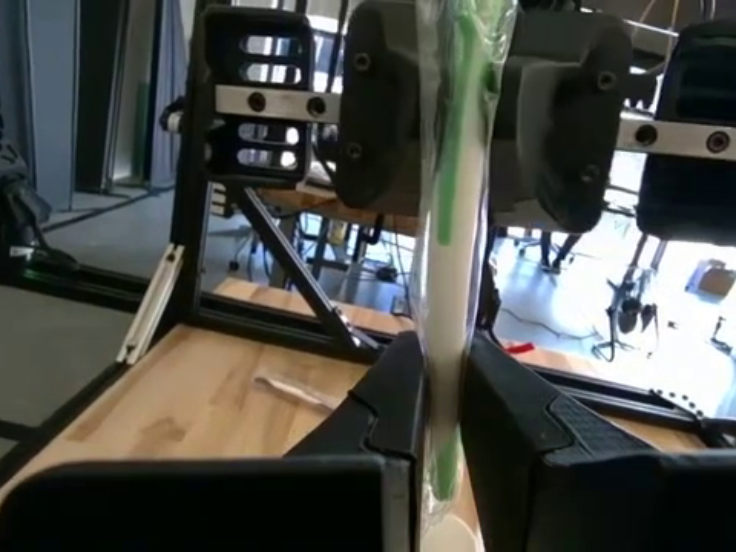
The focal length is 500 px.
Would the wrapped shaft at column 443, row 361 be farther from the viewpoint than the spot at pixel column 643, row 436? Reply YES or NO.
NO.
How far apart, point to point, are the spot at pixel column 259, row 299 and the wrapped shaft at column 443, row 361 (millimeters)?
716 millimeters.
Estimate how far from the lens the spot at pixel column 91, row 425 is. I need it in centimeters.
46.6 centimeters.
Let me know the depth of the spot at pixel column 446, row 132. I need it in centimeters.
9.2 centimeters.
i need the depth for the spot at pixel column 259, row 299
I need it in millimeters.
787 millimeters.
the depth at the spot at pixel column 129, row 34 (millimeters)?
3463 millimeters.
